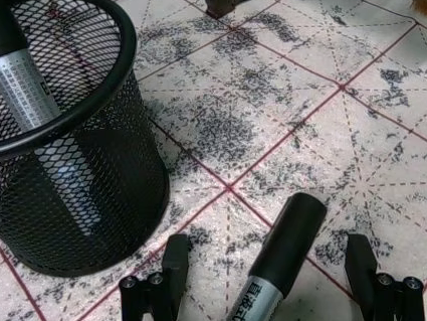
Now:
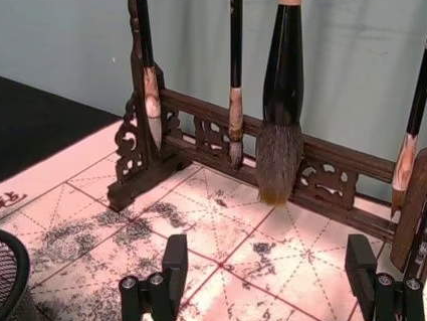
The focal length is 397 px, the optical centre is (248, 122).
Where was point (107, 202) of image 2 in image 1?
[203, 7]
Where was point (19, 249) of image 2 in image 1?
[122, 18]
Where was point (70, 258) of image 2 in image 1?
[167, 60]
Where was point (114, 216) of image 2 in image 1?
[212, 23]
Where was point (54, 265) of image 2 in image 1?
[150, 65]
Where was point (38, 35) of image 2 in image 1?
out of view
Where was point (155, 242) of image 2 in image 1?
[261, 54]
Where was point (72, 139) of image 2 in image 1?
out of view
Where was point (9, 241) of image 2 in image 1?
[108, 6]
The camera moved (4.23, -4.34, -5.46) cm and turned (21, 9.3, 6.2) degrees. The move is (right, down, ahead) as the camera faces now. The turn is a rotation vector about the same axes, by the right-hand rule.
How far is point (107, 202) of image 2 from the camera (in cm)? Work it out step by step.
Same point in image 1: (203, 7)
Lens distortion: small
Without the rotation = (203, 7) rotated by (-21, -9.3, -6.2) degrees = (134, 163)
Parallax in y = 163 − 202 = -39 px
Pixels from centre = 163 − 122 = 41 px
Depth = (focal length × move down − pixels from centre × move ahead) / parallax = (397 × (-4.34) − 41 × (-5.46)) / (-39) = (-1722.98 − (-223.86)) / (-39) = -1499.12 / (-39) = 38.4 cm
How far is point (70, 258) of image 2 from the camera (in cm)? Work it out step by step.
Same point in image 1: (167, 60)
Lens distortion: small
Without the rotation = (167, 60) rotated by (-21, -9.3, -6.2) degrees = (96, 221)
Parallax in y = 221 − 258 = -37 px
Pixels from centre = 221 − 122 = 99 px
Depth = (focal length × move down − pixels from centre × move ahead) / parallax = (397 × (-4.34) − 99 × (-5.46)) / (-37) = (-1722.98 − (-540.54)) / (-37) = -1182.44 / (-37) = 32.0 cm
